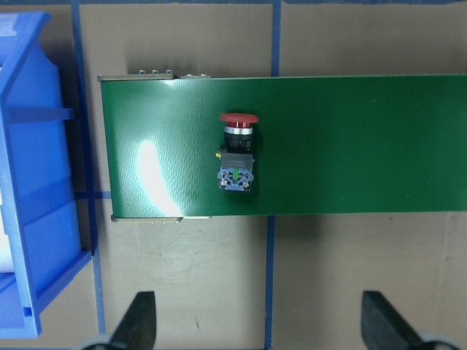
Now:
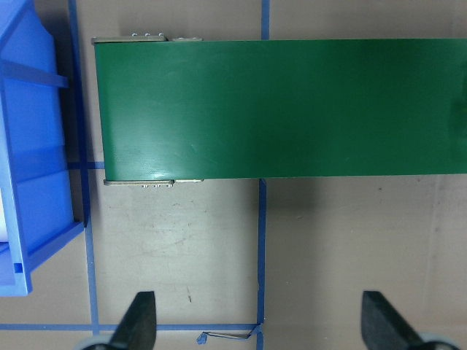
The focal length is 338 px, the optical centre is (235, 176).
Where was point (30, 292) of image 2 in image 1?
[39, 333]
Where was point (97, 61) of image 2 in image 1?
[103, 99]
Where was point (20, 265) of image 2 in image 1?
[29, 308]
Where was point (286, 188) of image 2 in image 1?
[294, 218]
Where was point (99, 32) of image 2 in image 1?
[105, 62]
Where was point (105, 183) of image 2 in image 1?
[112, 219]
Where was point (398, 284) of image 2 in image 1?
[407, 311]
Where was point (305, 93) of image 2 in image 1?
[315, 131]
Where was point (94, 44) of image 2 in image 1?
[100, 81]
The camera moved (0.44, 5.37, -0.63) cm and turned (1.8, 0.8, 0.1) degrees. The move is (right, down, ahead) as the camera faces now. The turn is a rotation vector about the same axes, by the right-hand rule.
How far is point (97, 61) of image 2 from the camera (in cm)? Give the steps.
Same point in image 1: (103, 99)
Lens distortion: small
Without the rotation = (103, 99) rotated by (-1.8, -0.8, -0.1) degrees = (98, 110)
Parallax in y = 110 − 61 = 49 px
Pixels from centre = 110 − 176 = -66 px
Depth = (focal length × move down − pixels from centre × move ahead) / parallax = (338 × 5.37 − (-66) × (-0.63)) / 49 = (1815.06 − 41.58) / 49 = 1773.48 / 49 = 36.2 cm
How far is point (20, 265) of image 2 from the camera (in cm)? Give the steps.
Same point in image 1: (29, 308)
Lens distortion: small
Without the rotation = (29, 308) rotated by (-1.8, -0.8, -0.1) degrees = (20, 322)
Parallax in y = 322 − 265 = 57 px
Pixels from centre = 322 − 176 = 146 px
Depth = (focal length × move down − pixels from centre × move ahead) / parallax = (338 × 5.37 − 146 × (-0.63)) / 57 = (1815.06 − (-91.98)) / 57 = 1907.04 / 57 = 33.5 cm
